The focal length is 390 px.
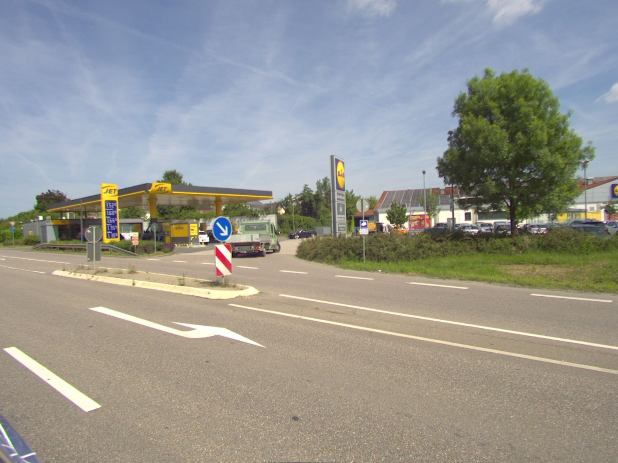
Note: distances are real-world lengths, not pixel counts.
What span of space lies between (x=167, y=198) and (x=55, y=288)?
29.7 m

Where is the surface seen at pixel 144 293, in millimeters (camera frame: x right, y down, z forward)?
(-4202, 1531, 9746)

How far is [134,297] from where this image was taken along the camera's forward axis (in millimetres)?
9121

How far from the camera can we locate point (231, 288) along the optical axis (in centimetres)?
921

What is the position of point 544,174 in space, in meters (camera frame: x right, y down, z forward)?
(9.01, -2.11, 14.94)

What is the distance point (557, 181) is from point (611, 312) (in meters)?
11.3

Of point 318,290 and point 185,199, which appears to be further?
point 185,199

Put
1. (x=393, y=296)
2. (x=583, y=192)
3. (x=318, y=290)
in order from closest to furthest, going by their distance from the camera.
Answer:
(x=393, y=296)
(x=318, y=290)
(x=583, y=192)

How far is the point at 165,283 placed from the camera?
10479 mm

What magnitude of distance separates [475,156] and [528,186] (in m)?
2.44

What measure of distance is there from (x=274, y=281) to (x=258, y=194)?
3416 centimetres

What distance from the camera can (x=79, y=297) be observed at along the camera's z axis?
31.0 ft

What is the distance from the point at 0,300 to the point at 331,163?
58.9ft

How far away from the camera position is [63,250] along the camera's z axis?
120 feet

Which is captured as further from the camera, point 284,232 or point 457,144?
point 284,232

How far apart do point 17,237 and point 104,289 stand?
6210 cm

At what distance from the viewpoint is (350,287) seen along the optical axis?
1075 centimetres

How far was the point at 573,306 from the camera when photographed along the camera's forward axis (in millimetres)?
7616

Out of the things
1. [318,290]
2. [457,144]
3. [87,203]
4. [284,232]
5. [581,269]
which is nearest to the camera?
[318,290]

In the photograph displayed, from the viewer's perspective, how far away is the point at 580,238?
15025 millimetres

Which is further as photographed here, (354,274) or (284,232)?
(284,232)

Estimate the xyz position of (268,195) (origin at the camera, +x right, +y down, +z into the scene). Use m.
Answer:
(-5.00, -4.28, 47.23)

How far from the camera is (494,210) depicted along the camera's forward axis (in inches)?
727
